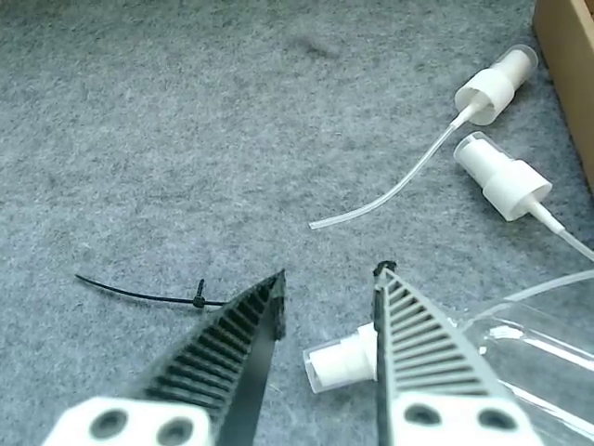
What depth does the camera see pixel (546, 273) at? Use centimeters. 18.1
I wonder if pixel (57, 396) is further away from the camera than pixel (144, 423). yes
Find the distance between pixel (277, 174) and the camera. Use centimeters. 23.0
